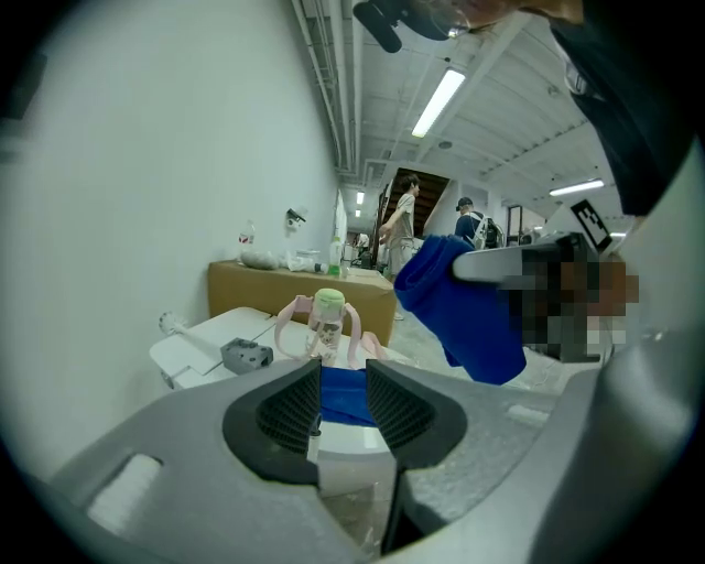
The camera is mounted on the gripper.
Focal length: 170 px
Prompt: From this vantage point, how far off is point <348, 419>? Roughly is fine. Tell me briefly.
Response: Approximately 9 inches.

Prompt: I'd like the distance from the camera to point <310, 299>. Roughly is fine. Tell me briefly.
Response: Depth: 15 inches.

Prompt: Could you estimate how far point <347, 398> is from the camera? Roughly is fine. Tell me briefly.
Response: About 11 inches.

